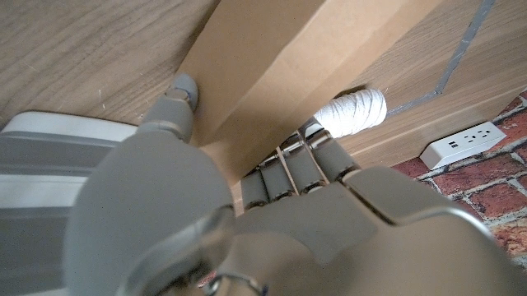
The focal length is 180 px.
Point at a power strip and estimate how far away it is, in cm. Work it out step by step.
Location: (461, 144)
Edges: (457, 132), (467, 157)
Size in pixels = √((467 - 457)² + (157 - 132)²) = 27 px
True size ≈ 6.8 cm
Distance = focal length · true size / size in pixels = 180 · 6.8 / 27 = 45.3 cm
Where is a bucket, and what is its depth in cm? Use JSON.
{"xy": [49, 164], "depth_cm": 15.4}
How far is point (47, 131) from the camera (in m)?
0.173
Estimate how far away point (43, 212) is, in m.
0.132
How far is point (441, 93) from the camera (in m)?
0.323
